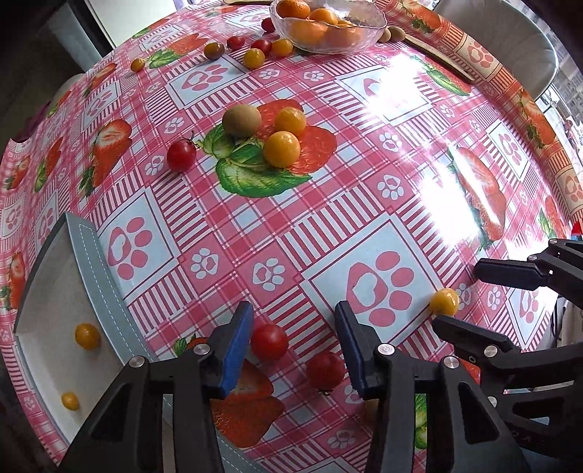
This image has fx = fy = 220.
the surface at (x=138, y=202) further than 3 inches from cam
yes

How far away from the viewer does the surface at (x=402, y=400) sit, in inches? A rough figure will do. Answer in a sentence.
From where the picture was taken, the surface at (x=402, y=400) is about 2 inches away.

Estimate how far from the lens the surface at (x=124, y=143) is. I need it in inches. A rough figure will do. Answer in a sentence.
The surface at (x=124, y=143) appears at a camera distance of 6 inches.

